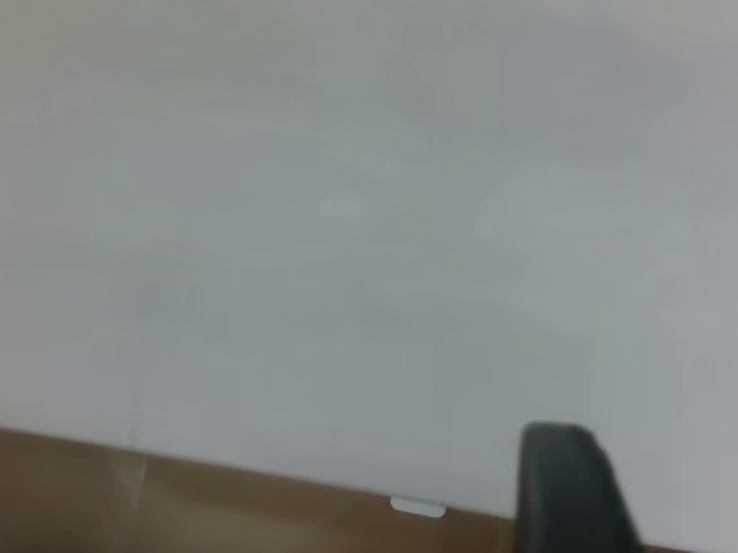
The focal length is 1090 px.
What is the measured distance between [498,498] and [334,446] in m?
0.060

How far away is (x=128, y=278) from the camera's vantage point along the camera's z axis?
39.5 centimetres

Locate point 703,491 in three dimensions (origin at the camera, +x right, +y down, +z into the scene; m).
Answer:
(0.117, 0.075, 0.397)

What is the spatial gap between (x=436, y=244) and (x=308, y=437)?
0.280 ft

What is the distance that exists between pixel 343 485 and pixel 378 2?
0.186 m

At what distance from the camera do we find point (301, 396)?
392mm

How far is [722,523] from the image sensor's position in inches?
15.58

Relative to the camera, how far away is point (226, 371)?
0.391 meters

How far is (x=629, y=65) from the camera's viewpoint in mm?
428

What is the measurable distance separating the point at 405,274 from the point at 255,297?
56mm

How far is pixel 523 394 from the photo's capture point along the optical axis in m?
0.399

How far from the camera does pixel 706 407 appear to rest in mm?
403

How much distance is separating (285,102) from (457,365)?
0.389ft

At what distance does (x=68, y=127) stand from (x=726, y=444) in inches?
10.48

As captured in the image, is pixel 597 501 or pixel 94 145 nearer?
pixel 597 501

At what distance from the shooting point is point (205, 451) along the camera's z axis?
0.385 meters

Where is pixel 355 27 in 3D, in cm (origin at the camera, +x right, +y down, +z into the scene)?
(-0.5, -9.7, 42.2)

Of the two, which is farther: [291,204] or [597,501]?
[291,204]

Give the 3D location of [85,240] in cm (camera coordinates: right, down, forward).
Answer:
(-10.4, -1.3, 39.6)

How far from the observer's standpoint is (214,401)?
389 mm
